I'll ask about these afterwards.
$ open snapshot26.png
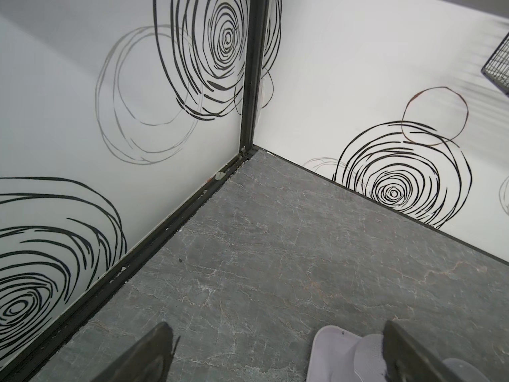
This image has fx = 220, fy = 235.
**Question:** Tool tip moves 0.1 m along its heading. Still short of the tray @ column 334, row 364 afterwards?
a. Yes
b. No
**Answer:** a. Yes

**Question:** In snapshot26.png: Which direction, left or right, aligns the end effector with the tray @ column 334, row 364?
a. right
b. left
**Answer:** a. right

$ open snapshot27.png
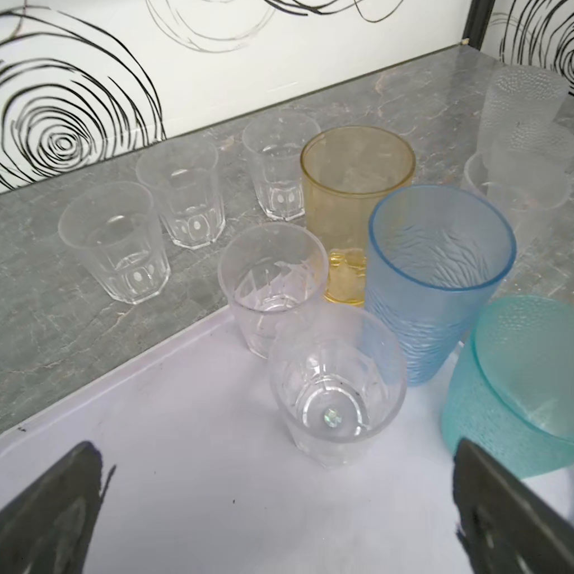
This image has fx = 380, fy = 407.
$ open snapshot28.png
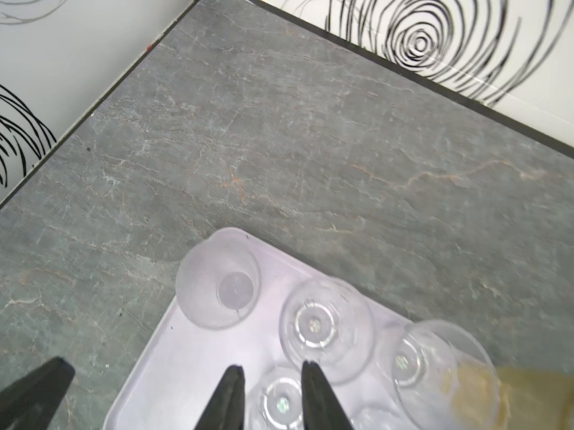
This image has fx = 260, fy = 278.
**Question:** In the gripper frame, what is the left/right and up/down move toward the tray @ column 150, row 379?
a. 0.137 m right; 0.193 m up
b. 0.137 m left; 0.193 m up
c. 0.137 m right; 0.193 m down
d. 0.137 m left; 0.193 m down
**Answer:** d. 0.137 m left; 0.193 m down

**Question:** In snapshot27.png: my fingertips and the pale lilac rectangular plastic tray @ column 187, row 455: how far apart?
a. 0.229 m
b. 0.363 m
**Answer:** a. 0.229 m

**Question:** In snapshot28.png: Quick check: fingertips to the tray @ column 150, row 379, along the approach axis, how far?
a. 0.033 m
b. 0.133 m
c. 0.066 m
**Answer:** b. 0.133 m

